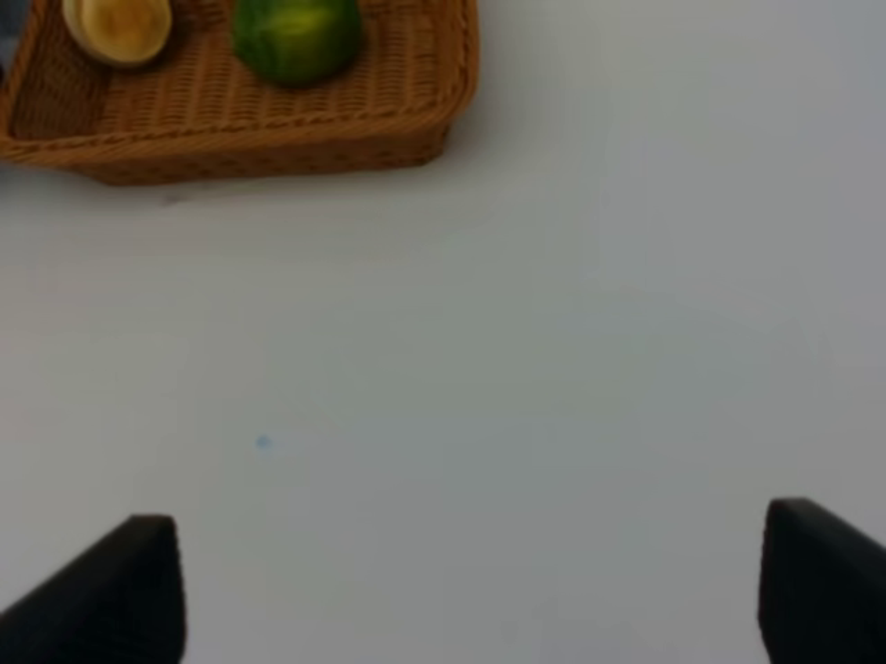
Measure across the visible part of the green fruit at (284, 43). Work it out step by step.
Actual size ≈ 8.0 cm
Edges: (234, 43), (360, 43)
Size in pixels = 360 - 234 = 126 px
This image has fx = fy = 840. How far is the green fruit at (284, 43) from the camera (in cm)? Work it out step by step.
Depth = focal length · actual size / size in pixels = 840 · 8.0 / 126 = 53.3 cm
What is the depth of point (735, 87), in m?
0.532
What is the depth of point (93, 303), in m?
0.499
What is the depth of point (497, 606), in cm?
38.2
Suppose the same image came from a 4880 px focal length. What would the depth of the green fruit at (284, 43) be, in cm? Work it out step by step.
Depth = focal length · actual size / size in pixels = 4880 · 8.0 / 126 = 309.8 cm
